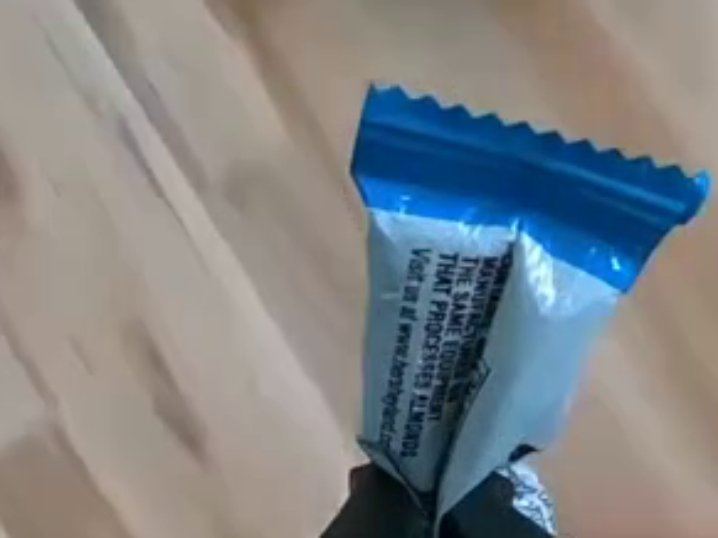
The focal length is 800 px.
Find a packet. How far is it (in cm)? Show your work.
Pixel: (524, 218)
Opposite edges: (432, 516), (541, 131)
Size in the image = √((541 − 432)² + (516 − 131)²) = 400 px
Actual size ≈ 4.3 cm
Depth = focal length × actual size / size in the image = 800 × 4.3 / 400 = 8.6 cm
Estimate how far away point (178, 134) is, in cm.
31.6
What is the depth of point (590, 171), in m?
0.078
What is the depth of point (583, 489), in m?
0.289
